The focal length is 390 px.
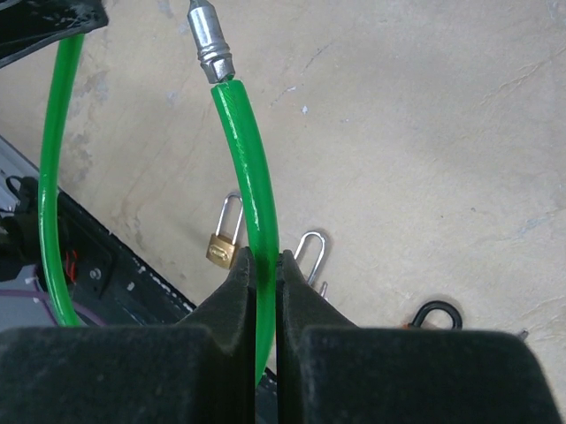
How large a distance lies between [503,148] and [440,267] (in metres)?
0.094

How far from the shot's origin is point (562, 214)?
25.3 cm

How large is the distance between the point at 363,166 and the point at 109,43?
0.322m

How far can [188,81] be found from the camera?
1.246 feet

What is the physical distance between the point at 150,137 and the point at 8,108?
0.286m

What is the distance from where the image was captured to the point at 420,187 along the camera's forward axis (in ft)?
0.954

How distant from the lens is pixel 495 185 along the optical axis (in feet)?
0.881

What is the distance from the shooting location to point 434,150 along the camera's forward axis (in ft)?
0.932

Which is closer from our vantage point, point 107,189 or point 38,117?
point 107,189

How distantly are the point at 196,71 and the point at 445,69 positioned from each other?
22.5cm

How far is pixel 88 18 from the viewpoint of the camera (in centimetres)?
18.6

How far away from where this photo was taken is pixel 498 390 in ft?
0.103

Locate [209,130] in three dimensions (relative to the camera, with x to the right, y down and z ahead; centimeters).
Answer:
(-7.2, -8.0, 37.4)

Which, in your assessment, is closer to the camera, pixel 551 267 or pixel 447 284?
pixel 551 267

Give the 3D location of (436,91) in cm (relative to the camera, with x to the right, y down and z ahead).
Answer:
(11.0, -8.7, 27.9)

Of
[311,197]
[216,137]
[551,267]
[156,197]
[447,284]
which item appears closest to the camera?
[551,267]

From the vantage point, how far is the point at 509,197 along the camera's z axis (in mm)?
265
